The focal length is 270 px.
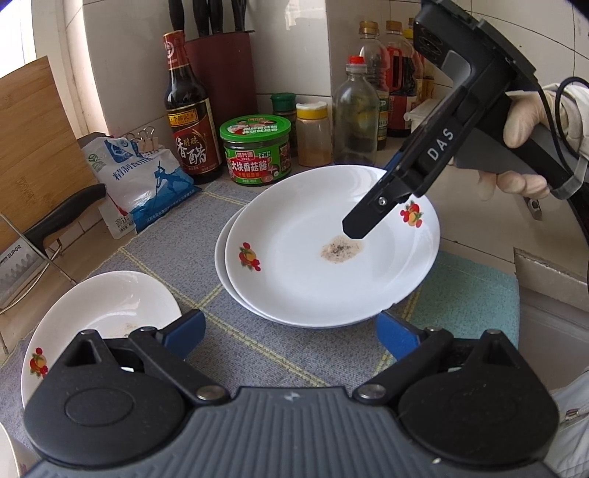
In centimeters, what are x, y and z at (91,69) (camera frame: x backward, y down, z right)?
(-25.7, -25.8, -29.4)

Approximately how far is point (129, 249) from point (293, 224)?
20.3 cm

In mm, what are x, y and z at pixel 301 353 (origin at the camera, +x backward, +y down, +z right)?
(-189, 78, 7)

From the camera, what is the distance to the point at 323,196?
26.7cm

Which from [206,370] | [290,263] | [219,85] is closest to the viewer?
[206,370]

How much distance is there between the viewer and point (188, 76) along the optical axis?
31.1cm

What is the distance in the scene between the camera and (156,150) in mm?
351

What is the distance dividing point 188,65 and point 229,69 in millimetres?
74

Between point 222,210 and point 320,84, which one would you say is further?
point 320,84

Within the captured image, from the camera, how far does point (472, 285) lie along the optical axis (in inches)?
8.46

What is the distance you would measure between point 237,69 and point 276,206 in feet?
0.91

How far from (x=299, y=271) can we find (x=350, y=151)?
0.23 meters

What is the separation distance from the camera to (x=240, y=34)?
1.081 feet

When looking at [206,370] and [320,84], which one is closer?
[206,370]

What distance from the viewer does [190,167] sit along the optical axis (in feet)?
1.26

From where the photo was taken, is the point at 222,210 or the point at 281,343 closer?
the point at 281,343

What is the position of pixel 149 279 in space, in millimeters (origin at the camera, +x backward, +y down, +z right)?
(-210, 29, -121)

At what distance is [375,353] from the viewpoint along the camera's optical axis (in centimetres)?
18.3

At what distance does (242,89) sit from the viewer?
39.3cm

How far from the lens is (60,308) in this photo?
190 mm

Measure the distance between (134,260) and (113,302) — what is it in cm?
7.6

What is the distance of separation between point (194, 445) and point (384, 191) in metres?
0.14

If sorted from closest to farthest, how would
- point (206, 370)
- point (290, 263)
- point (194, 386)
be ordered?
point (194, 386), point (206, 370), point (290, 263)
